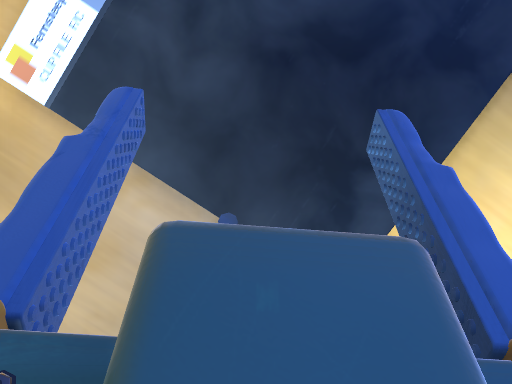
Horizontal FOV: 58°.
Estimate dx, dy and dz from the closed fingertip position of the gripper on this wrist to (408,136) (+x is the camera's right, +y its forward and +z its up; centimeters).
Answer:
(4.7, -2.0, -0.8)

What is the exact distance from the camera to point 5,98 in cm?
28.7

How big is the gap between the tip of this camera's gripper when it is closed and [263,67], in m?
0.105

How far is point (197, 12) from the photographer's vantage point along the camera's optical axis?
0.255 meters

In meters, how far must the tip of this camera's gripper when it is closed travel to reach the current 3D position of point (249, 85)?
0.103

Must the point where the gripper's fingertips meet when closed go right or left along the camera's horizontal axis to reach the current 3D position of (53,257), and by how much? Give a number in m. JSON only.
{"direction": "left", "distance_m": 0.040}

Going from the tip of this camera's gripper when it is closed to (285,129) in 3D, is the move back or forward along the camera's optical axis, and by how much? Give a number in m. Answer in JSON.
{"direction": "forward", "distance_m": 0.103}

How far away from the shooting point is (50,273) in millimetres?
88

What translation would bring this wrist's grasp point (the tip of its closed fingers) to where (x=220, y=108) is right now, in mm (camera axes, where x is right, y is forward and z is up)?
(-21, 99, 22)

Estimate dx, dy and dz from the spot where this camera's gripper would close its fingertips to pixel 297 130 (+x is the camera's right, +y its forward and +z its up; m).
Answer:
(0.023, 0.103, 0.010)

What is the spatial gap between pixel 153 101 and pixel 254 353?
0.796ft

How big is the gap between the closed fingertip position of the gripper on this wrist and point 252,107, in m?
0.102

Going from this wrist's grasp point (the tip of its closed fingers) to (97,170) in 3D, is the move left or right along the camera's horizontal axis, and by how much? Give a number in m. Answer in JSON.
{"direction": "left", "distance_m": 0.041}

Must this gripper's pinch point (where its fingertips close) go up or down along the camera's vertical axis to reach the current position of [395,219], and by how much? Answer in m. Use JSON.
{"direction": "down", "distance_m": 0.034}

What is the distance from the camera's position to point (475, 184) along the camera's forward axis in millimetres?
281

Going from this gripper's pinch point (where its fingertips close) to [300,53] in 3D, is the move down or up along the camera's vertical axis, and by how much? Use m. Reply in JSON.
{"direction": "up", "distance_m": 0.052}

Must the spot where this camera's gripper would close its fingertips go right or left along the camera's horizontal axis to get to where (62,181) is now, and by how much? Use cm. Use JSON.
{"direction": "left", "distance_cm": 4.6}

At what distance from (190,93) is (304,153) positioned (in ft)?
0.243

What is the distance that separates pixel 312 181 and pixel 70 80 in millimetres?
149

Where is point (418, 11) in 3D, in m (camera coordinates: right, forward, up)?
(0.090, 0.258, 0.100)
